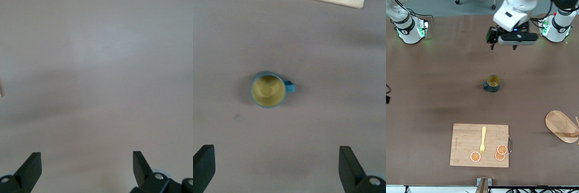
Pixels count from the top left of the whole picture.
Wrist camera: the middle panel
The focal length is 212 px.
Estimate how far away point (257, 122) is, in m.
0.60
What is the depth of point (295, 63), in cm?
59.7
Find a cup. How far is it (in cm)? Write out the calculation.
Position in the image: (269, 90)
Edges: (252, 82), (284, 98)
Size in the image = sqrt((284 - 252)**2 + (98 - 82)**2) = 36 px
True size ~ 9.5 cm
Depth = focal length * true size / size in the image = 212 * 9.5 / 36 = 55.9 cm
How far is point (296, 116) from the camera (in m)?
0.62
